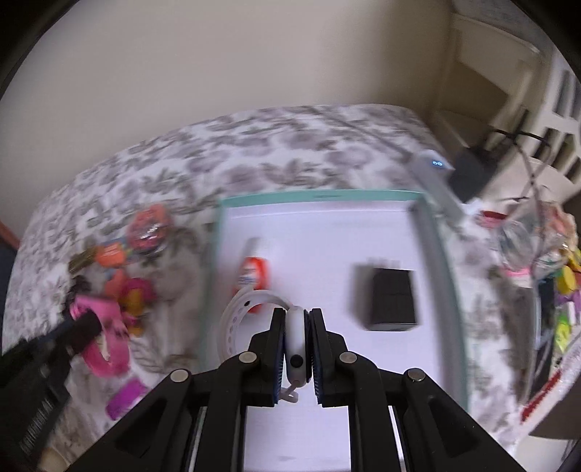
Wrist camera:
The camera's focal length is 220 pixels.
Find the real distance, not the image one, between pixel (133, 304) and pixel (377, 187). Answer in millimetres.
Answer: 315 mm.
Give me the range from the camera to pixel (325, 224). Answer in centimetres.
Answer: 24.0 cm.
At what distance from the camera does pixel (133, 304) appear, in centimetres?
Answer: 18.0 cm.
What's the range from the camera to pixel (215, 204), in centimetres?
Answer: 26.8 cm.
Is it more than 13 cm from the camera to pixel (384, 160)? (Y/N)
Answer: Y.
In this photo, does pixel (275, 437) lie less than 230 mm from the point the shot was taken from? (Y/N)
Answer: Y.
